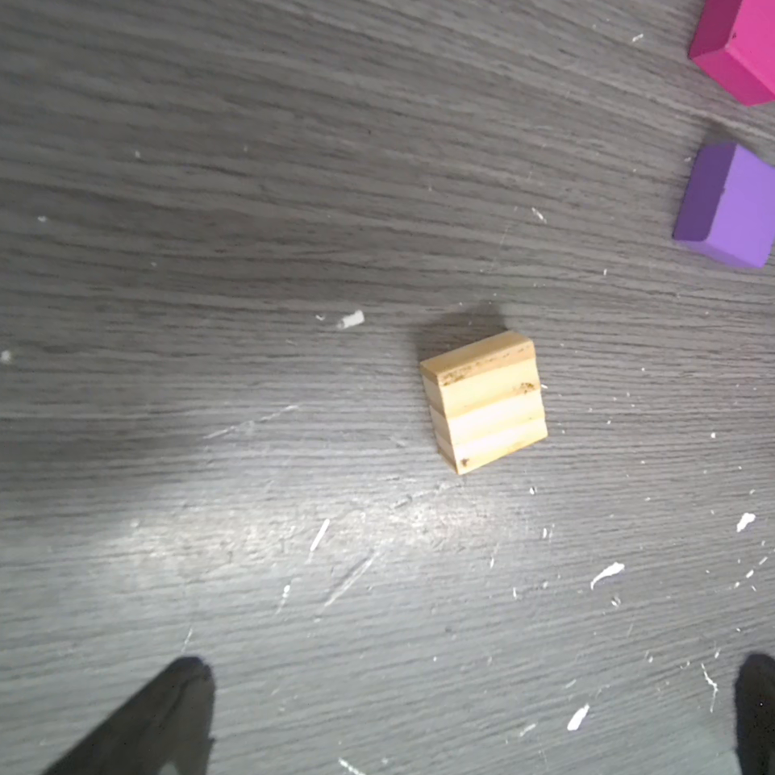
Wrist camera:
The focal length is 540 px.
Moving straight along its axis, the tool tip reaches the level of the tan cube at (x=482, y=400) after 6.9cm.
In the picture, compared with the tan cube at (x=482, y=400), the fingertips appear lower.
